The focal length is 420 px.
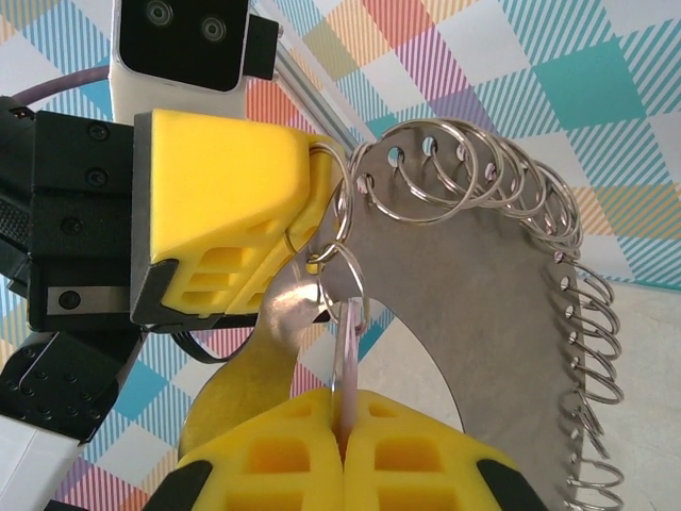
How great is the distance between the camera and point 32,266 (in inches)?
4.92

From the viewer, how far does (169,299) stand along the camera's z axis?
104mm

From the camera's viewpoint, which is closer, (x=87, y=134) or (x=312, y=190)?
(x=312, y=190)

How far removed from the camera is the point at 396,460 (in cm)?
7.2

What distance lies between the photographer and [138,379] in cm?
71.3

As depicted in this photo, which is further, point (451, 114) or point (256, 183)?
point (451, 114)

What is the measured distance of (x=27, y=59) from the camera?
60.1 cm

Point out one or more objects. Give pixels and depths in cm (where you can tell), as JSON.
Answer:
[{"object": "pale pink key", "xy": [349, 351], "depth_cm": 7.6}, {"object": "plate", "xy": [479, 287]}]

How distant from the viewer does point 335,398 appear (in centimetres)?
7.6

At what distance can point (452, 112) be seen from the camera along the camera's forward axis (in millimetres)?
587

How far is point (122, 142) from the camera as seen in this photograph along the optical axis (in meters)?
0.134

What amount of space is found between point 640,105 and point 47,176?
0.492 metres

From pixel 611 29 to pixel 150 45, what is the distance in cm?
40.9

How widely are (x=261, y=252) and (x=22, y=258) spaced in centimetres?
16.4

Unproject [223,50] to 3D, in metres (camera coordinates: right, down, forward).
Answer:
(-0.040, -0.075, 0.151)

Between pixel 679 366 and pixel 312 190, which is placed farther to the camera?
pixel 679 366

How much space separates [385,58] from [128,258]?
0.556 m

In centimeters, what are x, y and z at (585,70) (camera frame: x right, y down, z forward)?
(25.0, -18.6, 41.4)
